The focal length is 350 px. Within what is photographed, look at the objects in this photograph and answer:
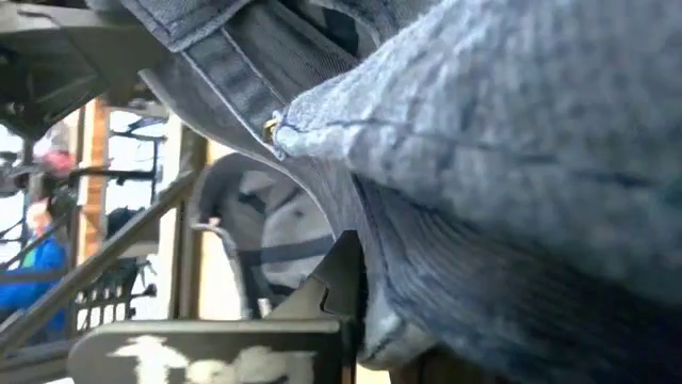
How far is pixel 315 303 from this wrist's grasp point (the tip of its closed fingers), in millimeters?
48

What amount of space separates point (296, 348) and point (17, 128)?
180mm

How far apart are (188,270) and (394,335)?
1.694 ft

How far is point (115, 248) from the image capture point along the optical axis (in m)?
0.444

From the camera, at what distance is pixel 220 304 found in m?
0.465

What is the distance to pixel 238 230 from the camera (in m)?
0.333

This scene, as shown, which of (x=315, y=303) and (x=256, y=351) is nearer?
(x=256, y=351)

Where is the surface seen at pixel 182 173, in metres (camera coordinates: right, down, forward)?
(-0.225, -0.027, 0.495)

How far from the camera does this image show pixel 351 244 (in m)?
0.093

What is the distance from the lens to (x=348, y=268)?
0.258ft

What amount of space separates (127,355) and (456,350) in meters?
0.043

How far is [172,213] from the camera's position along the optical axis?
20.82 inches

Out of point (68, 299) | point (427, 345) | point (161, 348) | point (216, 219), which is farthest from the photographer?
point (68, 299)

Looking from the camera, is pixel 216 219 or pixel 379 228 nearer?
pixel 379 228

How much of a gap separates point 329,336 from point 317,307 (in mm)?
28

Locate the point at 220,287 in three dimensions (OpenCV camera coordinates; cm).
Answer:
(-16.1, 12.8, 46.6)

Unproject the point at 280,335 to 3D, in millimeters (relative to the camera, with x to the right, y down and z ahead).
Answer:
(-6, 14, 35)

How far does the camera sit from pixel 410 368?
0.069m

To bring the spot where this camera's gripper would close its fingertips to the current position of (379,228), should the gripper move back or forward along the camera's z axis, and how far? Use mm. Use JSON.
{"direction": "back", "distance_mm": 43}

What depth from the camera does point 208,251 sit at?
494mm

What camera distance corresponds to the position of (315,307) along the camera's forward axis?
0.062 m

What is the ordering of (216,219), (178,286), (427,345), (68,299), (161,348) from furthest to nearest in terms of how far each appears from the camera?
(178,286)
(68,299)
(216,219)
(427,345)
(161,348)

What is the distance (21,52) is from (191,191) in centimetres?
38.4

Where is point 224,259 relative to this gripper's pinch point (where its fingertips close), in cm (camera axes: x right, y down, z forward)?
(-16.3, 7.0, 34.7)
